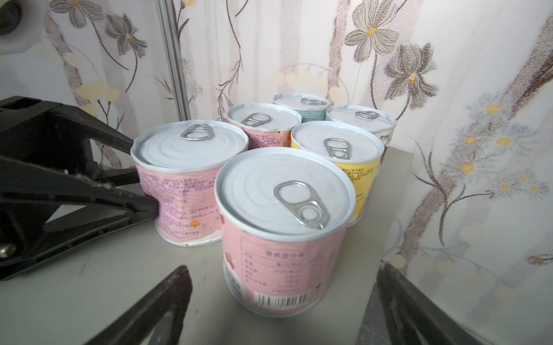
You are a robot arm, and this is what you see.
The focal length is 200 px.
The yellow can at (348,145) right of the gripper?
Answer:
Yes.
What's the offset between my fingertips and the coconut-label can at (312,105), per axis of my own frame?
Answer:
Right by 38 millimeters; up by 40 millimeters; forward by 187 millimeters.
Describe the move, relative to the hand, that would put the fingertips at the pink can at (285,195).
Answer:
Right by 2 millimeters; up by 29 millimeters; forward by 22 millimeters.
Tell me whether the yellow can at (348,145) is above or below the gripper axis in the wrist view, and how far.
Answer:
Up by 31 millimeters.
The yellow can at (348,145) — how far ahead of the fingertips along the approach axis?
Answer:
84 millimeters.
